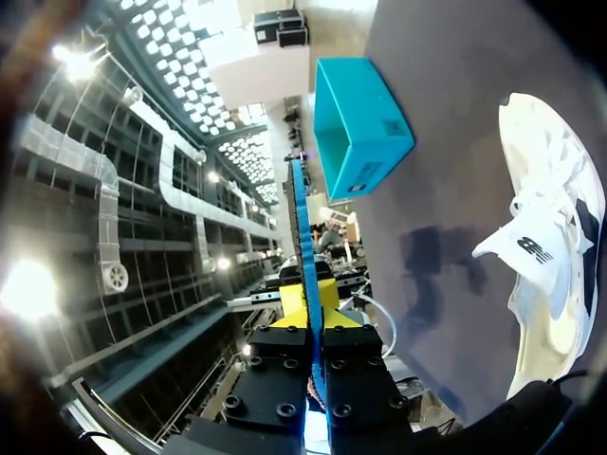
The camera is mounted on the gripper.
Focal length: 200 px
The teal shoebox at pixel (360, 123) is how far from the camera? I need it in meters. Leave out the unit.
0.331
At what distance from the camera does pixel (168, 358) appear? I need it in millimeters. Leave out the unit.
3206
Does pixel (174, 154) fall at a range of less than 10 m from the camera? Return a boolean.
true
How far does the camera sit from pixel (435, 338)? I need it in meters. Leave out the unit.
0.372
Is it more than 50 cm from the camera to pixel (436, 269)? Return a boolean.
false
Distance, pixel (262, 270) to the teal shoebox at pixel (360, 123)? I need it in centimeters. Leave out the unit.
853.4
